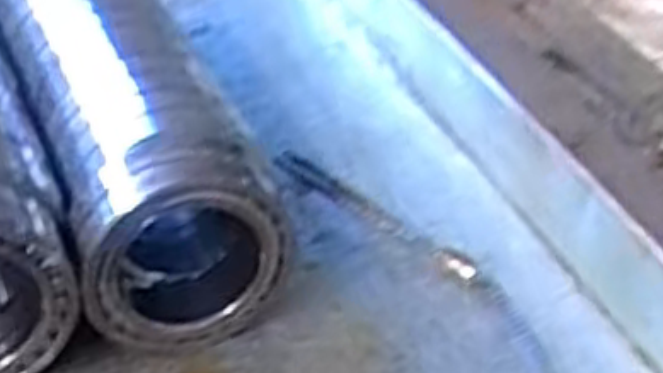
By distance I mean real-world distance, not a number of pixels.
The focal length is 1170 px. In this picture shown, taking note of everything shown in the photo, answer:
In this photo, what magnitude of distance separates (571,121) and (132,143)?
54.6 cm

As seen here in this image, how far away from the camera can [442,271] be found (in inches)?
43.36

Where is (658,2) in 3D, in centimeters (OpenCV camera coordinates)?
(47.9, -26.8, 173.5)

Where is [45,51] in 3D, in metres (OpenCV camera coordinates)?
(-0.273, -0.128, 1.132)

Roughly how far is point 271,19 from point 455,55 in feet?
0.962

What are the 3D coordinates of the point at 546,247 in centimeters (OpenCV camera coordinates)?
(20.7, 5.9, 112.2)

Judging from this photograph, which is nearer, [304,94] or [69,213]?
[69,213]

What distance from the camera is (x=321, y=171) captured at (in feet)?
4.095

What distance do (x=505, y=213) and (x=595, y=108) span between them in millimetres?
286

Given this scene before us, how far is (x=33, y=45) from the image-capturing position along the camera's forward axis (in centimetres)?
114.5

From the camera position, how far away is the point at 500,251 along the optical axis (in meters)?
1.118

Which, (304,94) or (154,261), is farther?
(304,94)

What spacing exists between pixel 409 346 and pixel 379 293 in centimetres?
7.4

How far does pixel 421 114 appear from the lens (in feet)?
4.220

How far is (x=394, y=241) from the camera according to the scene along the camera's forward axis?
1.124m

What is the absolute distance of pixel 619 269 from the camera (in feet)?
3.365

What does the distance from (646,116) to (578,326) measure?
355 mm

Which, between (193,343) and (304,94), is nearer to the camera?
(193,343)

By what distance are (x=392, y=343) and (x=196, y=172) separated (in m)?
0.244

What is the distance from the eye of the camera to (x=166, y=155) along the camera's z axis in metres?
0.937

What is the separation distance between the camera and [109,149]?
99.2 cm
